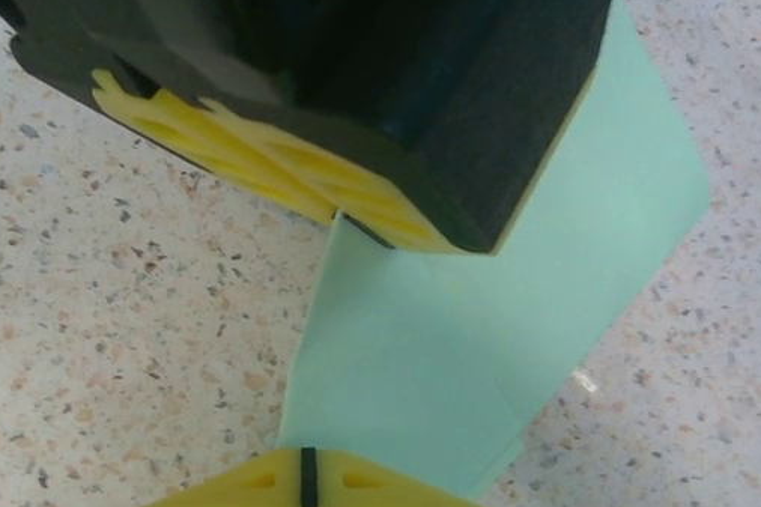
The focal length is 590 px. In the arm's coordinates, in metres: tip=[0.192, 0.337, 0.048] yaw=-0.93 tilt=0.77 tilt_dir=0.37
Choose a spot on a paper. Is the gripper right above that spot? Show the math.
Paper: at (430, 355)
Where the gripper would land: (265, 468)
Gap right in the picture ≈ 0.040 m
Gap up in the picture ≈ 0.025 m
Picture right, in the arm's axes = (cos(yaw), sin(yaw)) = (cos(-0.93), sin(-0.93)) = (0.598, -0.802)
Picture up, in the arm's axes = (-sin(yaw), cos(yaw)) = (0.802, 0.598)
Move = gap right · picture right + gap up · picture up = 0.040 · (0.598, -0.802) + 0.025 · (0.802, 0.598) = (0.044, -0.017) m
New position = tip + move = (0.192, 0.337) + (0.044, -0.017) = (0.236, 0.320) m
Distance to move = √(0.044² + (-0.017)²) = 0.047 m
Lined up (within 0.02 m)? 0.047 ≥ 0.02, so no
